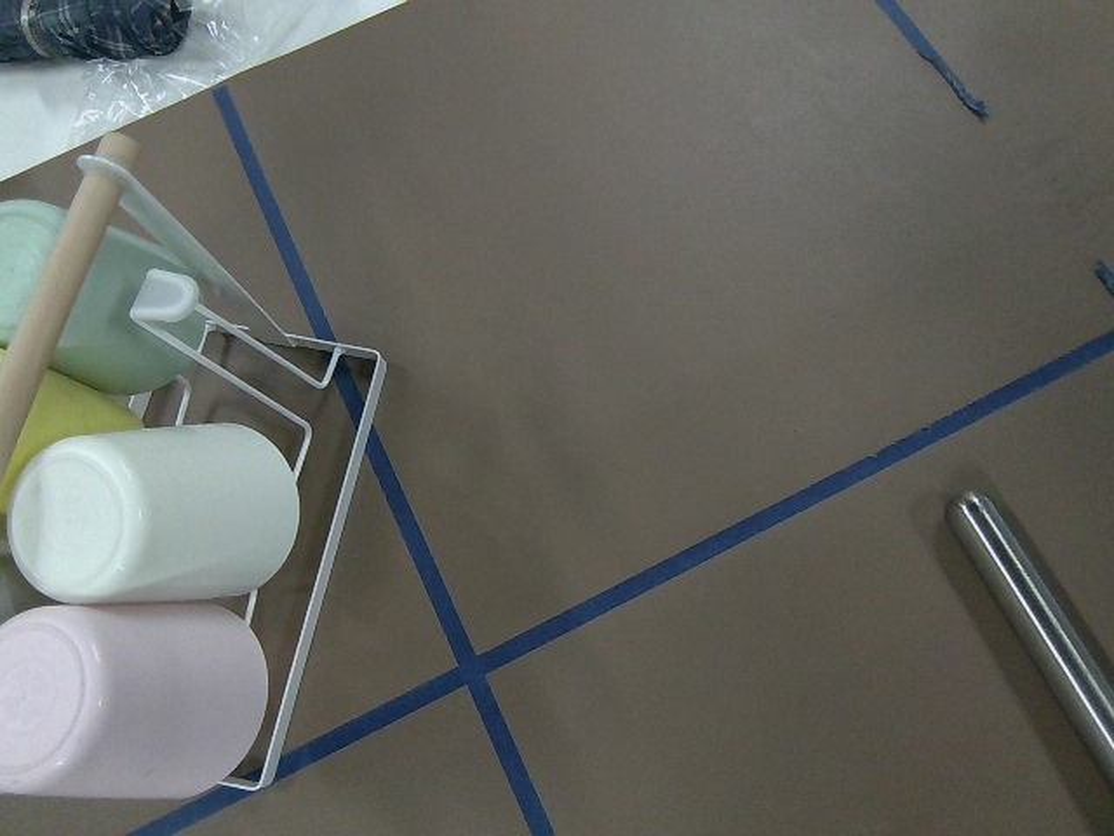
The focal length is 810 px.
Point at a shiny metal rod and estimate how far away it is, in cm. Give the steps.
Pixel: (1057, 648)
Edges: (1026, 645), (1069, 619)
Size in the image = √((1069 - 1026)² + (645 - 619)²) = 50 px
Actual size ≈ 2.3 cm
Depth = focal length · actual size / size in the image = 810 · 2.3 / 50 = 37.3 cm
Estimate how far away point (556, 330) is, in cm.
44.9
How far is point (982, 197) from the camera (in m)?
0.456
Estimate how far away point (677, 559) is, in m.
0.410
